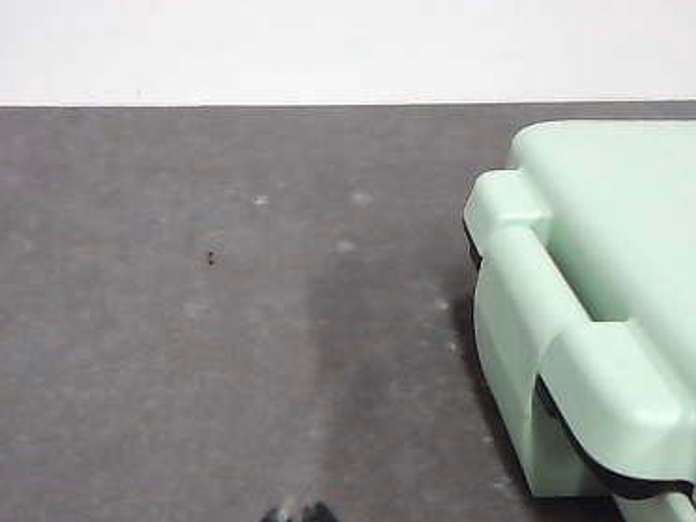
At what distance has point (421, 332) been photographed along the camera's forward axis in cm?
40.3

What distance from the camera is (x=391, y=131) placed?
0.66 metres

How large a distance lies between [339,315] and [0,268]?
184 mm

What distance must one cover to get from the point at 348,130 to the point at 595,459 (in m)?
0.46

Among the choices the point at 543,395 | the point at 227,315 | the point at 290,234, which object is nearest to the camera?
the point at 543,395

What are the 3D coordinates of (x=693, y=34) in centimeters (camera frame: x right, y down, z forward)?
(28.1, -18.4, 73.5)

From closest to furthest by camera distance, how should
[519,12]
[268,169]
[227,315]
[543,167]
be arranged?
1. [543,167]
2. [227,315]
3. [268,169]
4. [519,12]

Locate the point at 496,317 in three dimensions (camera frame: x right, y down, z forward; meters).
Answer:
(0.055, 0.021, 0.318)

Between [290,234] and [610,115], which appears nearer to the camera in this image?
[290,234]

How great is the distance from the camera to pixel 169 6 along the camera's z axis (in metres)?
0.68

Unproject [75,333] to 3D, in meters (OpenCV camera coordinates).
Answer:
(-0.127, 0.034, 0.389)

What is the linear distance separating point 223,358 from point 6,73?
1.392 ft

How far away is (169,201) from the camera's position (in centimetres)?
53.2

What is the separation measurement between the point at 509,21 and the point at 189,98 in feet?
0.87

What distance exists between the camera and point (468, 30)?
28.07 inches

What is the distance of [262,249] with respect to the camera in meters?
0.47

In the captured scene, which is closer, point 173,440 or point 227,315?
point 173,440

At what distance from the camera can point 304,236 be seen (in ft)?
1.62

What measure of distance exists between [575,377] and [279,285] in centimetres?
21.8

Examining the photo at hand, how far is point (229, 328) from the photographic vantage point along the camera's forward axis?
0.40 meters

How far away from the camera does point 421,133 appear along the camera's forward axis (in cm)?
66.0

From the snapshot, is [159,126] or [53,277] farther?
[159,126]

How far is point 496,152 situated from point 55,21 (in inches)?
13.97
